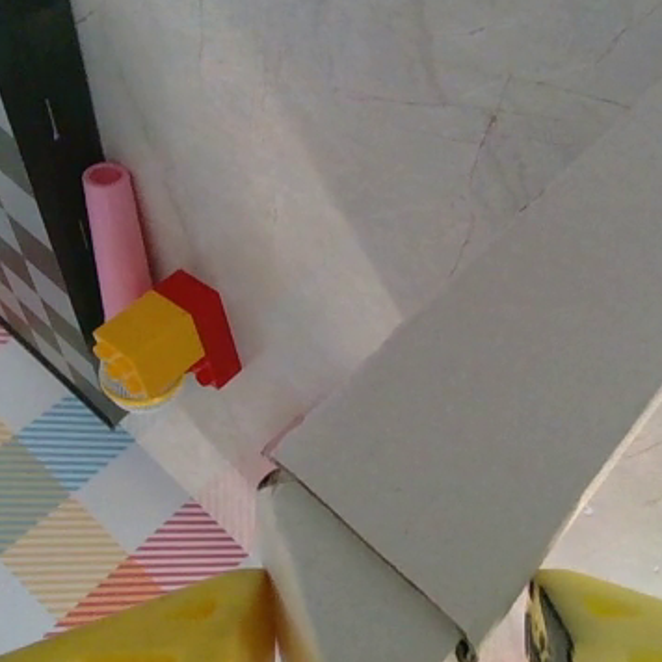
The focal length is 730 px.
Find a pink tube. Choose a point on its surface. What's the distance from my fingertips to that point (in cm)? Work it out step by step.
Where the fingertips would meet: pixel (401, 605), depth: about 9.3 cm
Pink tube: pixel (114, 233), depth: about 36.9 cm
Forward = object depth - fingertip depth = 36.9 - 9.3 = 27.6 cm
Right of the fingertips: about -14.1 cm
Down from the fingertips: about -8.4 cm
Straight-line distance = sqrt(forward^2 + right^2 + down^2) = sqrt(27.6^2 + (-14.1)^2 + (-8.4)^2) = 32.1 cm
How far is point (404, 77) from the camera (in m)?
0.207
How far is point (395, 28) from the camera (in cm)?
19.8
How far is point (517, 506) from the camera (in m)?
0.086
